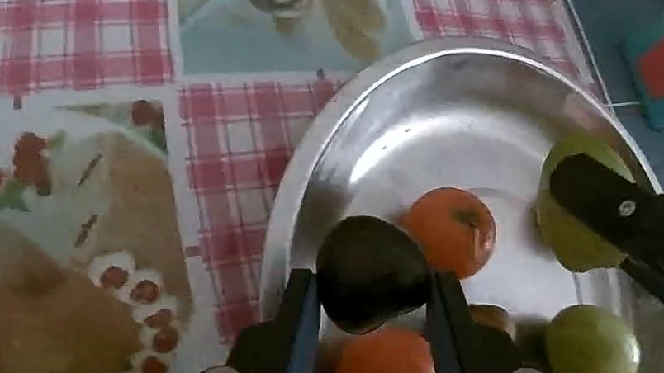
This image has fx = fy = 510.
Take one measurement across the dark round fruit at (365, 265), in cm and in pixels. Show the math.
Real span ≈ 2.7 cm
Opposite edges: (343, 219), (391, 318)
Span in the image = √((391 − 343)² + (318 − 219)²) = 110 px
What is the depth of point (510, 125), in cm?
24.5
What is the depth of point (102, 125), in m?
0.162
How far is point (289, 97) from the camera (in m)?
0.201
